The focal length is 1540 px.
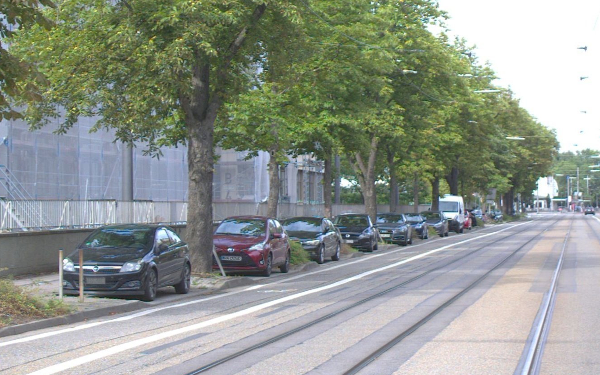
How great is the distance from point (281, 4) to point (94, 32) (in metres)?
3.95

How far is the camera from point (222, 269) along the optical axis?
34.6 metres

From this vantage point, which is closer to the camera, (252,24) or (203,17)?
(203,17)

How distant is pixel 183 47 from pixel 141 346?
13.3m

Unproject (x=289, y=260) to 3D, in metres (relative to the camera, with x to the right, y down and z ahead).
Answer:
(-0.27, 1.87, 39.38)

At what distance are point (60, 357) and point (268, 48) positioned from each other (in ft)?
73.5

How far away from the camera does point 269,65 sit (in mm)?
39992

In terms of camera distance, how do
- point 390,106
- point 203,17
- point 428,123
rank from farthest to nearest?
1. point 428,123
2. point 390,106
3. point 203,17

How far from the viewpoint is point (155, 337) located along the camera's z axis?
18731 millimetres

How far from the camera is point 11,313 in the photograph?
21.5 metres

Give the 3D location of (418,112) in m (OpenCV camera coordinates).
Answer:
(5.09, -3.19, 66.39)

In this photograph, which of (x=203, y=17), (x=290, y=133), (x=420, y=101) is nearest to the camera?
(x=203, y=17)

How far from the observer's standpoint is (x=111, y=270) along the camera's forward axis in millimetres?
27909

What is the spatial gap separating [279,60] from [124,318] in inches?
684

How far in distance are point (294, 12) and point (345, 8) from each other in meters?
13.4

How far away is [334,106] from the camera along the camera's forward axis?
2131 inches

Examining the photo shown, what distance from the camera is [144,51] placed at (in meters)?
30.5

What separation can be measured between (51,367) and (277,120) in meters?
31.9

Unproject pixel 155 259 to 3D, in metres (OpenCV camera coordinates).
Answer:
(-2.63, 1.31, 28.10)

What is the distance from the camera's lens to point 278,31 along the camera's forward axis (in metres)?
38.5

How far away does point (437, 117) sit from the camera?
7360 centimetres

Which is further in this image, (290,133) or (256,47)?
(290,133)

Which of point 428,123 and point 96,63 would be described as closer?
point 96,63
